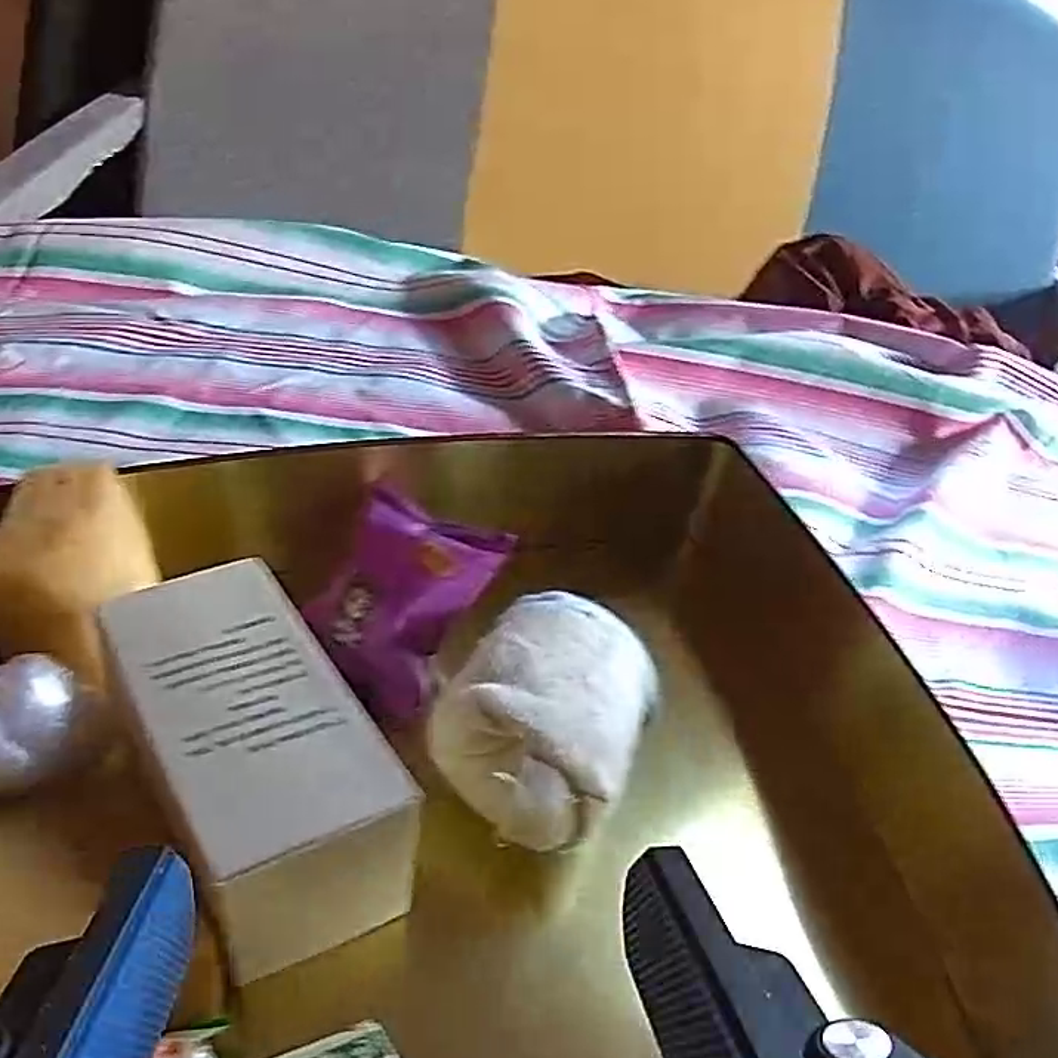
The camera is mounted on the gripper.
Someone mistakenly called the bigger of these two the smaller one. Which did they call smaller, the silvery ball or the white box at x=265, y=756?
The white box

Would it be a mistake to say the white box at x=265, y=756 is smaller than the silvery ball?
Yes

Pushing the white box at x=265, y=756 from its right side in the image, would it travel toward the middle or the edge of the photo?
The edge

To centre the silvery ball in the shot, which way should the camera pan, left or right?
Left

